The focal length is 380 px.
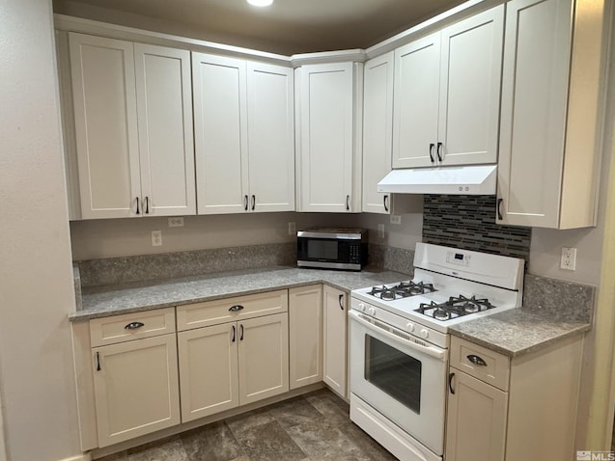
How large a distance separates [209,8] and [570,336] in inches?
108

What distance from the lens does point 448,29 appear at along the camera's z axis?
6.74ft

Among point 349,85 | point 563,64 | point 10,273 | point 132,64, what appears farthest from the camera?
point 349,85

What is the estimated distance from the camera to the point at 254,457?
2.19 meters

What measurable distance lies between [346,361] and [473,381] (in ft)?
3.31

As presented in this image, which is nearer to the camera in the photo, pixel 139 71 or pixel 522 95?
pixel 522 95

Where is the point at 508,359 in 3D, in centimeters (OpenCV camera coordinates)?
(82, 52, 154)

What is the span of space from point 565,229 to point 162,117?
2278 mm

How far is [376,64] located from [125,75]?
159cm

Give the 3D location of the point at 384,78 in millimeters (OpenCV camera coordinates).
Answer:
(510, -1004, 2499)

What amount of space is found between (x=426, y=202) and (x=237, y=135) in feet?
4.53

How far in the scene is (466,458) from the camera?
1726mm

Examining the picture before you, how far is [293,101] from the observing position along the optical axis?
280 centimetres

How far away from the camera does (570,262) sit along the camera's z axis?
1.86 m

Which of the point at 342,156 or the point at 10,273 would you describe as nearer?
the point at 10,273

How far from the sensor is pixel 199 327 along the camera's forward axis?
229 centimetres

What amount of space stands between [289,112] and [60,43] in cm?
142

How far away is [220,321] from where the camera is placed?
2357mm

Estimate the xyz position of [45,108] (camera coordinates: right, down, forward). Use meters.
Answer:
(-1.31, -0.61, 1.89)

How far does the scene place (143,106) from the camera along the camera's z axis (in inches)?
90.2

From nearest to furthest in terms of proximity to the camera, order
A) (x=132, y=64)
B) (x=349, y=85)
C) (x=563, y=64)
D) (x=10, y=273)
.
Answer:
(x=563, y=64), (x=10, y=273), (x=132, y=64), (x=349, y=85)

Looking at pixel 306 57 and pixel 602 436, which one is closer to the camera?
pixel 602 436

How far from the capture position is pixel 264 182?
9.04ft
